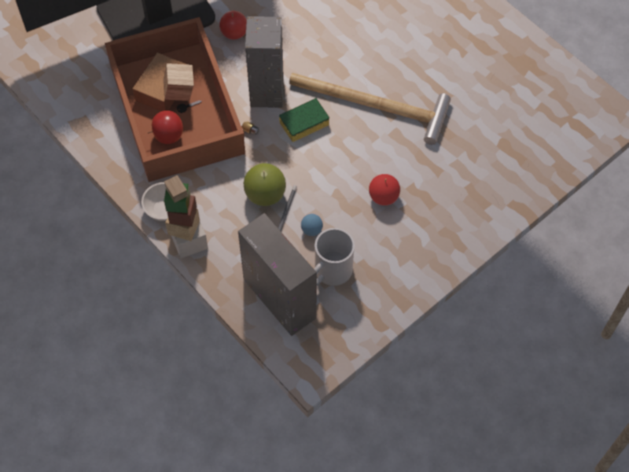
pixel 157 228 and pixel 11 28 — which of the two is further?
pixel 11 28

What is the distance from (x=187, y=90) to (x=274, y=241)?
45.9 cm

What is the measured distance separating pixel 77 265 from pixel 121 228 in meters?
0.16

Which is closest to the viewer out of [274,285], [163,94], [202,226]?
[274,285]

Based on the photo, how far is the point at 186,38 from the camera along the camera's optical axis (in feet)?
7.65

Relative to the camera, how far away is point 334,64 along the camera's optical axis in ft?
7.67

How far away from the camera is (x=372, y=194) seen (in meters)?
2.15

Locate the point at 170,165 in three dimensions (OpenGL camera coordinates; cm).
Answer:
(-27.9, 13.6, -217.6)

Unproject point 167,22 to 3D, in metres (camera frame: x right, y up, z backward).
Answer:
(-0.310, 0.451, -2.377)

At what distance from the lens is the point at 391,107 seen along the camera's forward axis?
2261 millimetres

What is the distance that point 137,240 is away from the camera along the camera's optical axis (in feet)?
10.46

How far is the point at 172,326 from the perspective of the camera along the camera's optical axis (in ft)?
10.05

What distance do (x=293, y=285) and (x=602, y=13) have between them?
2.10m

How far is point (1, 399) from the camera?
2.96 meters

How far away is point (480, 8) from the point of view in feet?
7.91

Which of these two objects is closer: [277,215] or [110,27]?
[277,215]

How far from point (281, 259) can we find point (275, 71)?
1.473 feet
